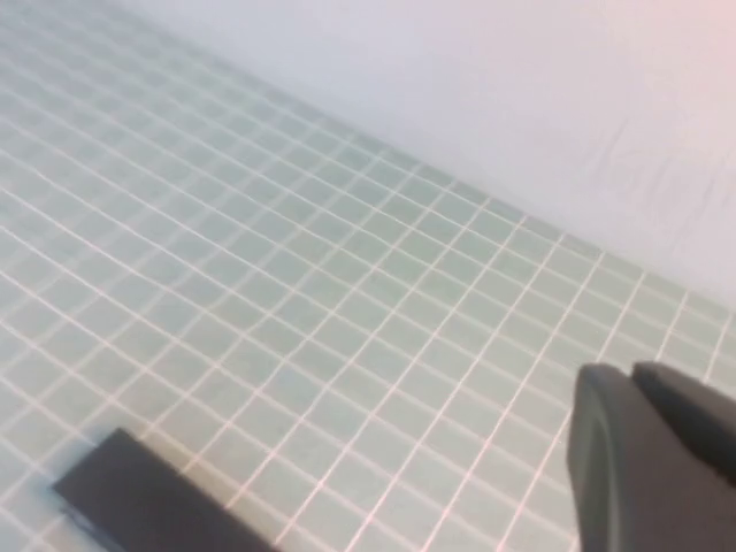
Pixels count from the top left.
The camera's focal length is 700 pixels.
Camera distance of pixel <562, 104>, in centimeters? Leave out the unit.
70.5

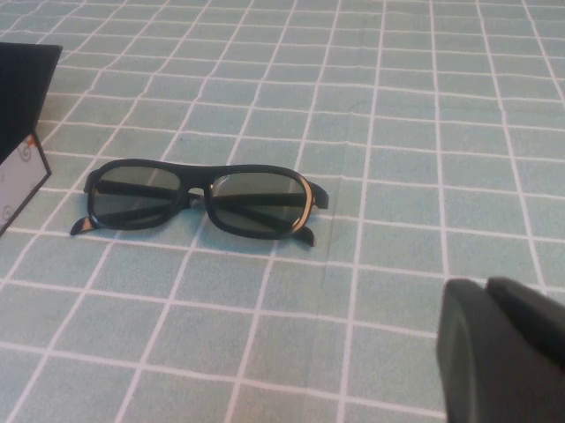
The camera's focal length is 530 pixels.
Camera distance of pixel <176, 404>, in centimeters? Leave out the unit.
24.5

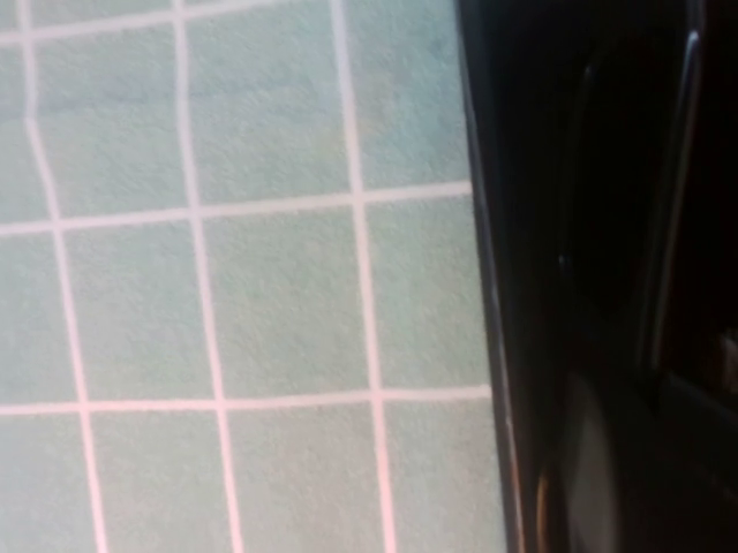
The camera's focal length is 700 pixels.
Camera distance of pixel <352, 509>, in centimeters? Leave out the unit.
17.5

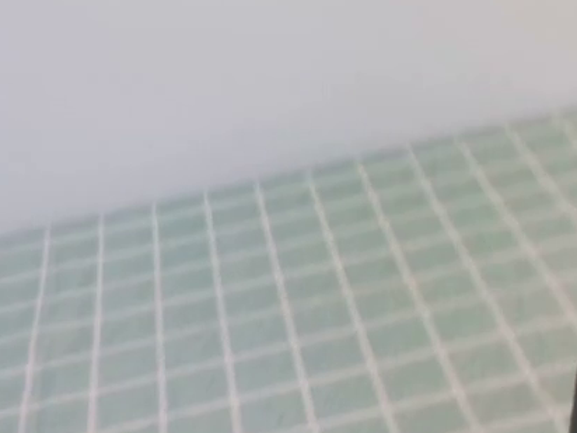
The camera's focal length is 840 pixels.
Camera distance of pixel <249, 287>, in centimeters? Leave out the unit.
66.5

